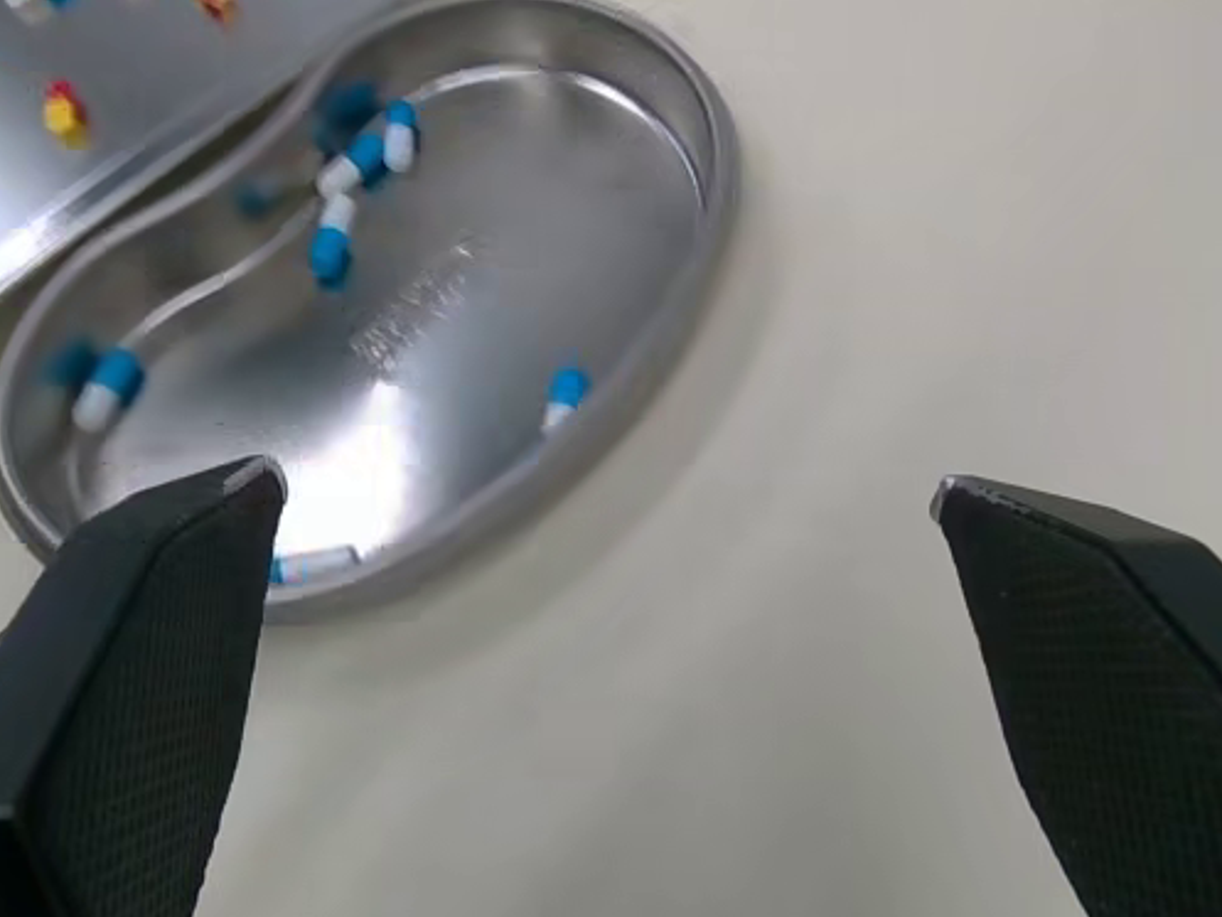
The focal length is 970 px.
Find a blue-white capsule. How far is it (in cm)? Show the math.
Pixel: (114, 382)
Edges: (82, 431), (134, 354)
Size in the image = sqrt((134 - 82)^2 + (431 - 354)^2) = 93 px
Actual size: about 2.0 cm
Depth = focal length * actual size / size in the image = 970 * 2.0 / 93 = 20.9 cm
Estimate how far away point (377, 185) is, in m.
0.24
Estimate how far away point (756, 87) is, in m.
0.24
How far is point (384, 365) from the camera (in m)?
0.21
